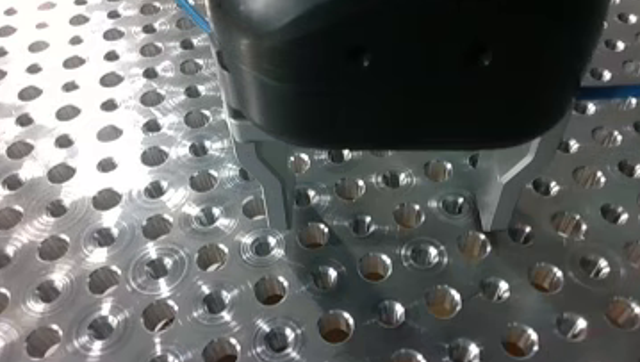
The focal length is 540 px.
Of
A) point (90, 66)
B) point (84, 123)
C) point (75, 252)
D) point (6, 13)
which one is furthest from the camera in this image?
point (6, 13)

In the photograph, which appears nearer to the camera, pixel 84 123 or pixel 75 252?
pixel 75 252

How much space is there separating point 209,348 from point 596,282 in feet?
0.329

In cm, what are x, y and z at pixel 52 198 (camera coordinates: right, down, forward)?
(-8.0, 0.5, 16.8)

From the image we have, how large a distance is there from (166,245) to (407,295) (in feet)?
0.224

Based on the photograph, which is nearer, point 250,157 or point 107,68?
point 250,157

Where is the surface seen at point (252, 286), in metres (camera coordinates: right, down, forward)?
(-0.018, 0.028, 0.144)

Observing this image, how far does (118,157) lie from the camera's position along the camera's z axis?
17.8 centimetres

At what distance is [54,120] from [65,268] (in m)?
0.063

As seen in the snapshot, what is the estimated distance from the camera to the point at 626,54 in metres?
0.196

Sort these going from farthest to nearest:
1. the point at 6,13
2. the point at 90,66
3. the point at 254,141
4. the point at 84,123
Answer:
the point at 6,13
the point at 90,66
the point at 84,123
the point at 254,141

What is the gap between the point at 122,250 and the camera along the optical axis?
0.154m

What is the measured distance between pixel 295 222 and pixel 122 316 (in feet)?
0.168

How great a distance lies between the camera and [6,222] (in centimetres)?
16.3

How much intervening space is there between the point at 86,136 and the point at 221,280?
0.076 metres

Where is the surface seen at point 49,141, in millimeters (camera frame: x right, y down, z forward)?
(-89, -13, 184)

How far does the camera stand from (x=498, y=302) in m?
0.136

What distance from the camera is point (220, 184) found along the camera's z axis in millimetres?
168

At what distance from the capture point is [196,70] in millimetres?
206

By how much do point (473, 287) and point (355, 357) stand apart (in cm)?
3.6

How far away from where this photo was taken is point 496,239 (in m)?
0.149

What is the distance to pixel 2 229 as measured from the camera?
0.531 feet

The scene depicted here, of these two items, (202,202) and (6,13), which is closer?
(202,202)
